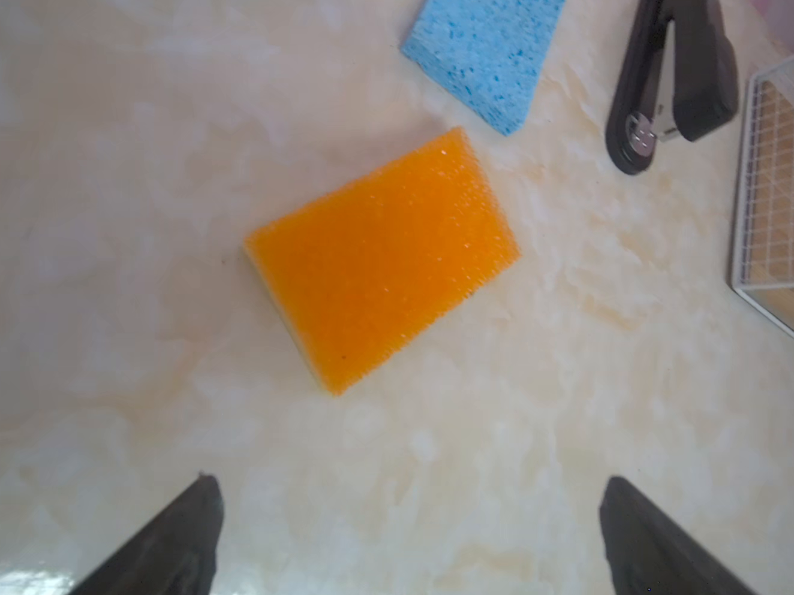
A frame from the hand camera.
Seen from the camera, the orange sponge at (381, 256) lies at a depth of 17.5 cm.
The remaining forward travel before the fingers are even with the black stapler at (676, 94) is 20.0 cm.
My fingers reach the light-blue sponge at (489, 17) once I move 4.8 cm right, 10.5 cm up and 19.6 cm forward.
